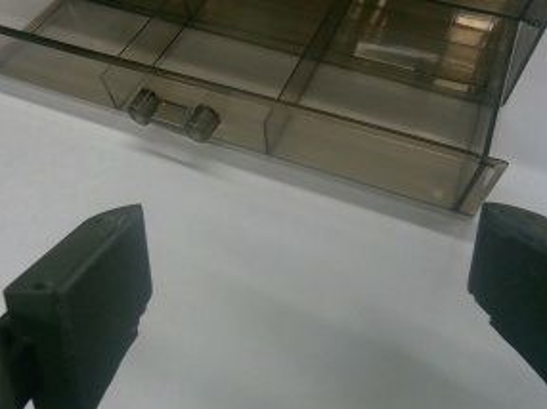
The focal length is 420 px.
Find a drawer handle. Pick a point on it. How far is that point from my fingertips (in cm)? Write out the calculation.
Where the fingertips would meet: pixel (313, 261), depth ≈ 11.2 cm
Drawer handle: pixel (196, 121), depth ≈ 14.9 cm
Ahead = object depth − fingertip depth = 14.9 − 11.2 = 3.7 cm
Right of the fingertips ≈ -3.9 cm
Down from the fingertips ≈ -4.8 cm
Total distance = √(ahead² + right² + down²) = √(3.7² + (-3.9)² + (-4.8)²) = 7.2 cm
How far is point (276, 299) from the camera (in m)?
0.134
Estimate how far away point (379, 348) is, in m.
0.125
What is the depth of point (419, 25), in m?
0.198
